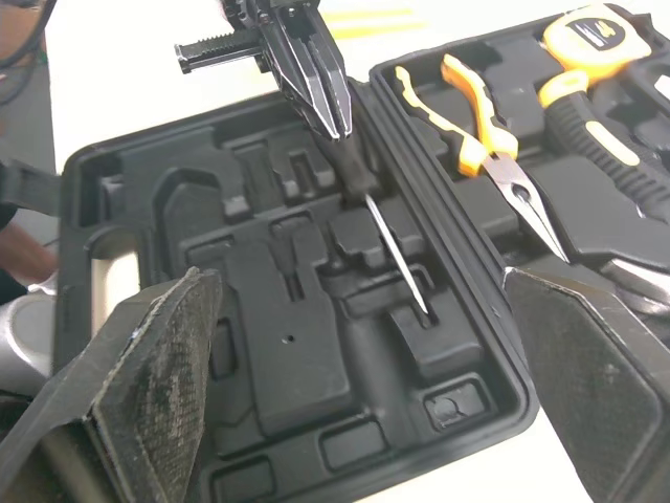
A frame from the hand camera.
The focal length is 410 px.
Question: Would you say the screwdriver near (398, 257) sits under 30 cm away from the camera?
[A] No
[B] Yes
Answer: [B] Yes

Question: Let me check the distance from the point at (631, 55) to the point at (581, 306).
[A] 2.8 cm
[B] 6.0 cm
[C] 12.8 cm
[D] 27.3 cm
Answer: [D] 27.3 cm

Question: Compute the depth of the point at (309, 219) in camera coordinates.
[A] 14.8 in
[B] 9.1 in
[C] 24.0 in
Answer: [B] 9.1 in

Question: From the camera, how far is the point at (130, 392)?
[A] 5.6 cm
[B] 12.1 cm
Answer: [A] 5.6 cm

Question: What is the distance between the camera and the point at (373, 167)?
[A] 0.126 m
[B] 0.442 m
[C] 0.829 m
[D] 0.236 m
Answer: [D] 0.236 m

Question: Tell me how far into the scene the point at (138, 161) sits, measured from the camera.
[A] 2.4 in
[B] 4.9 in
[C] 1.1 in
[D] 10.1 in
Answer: [D] 10.1 in

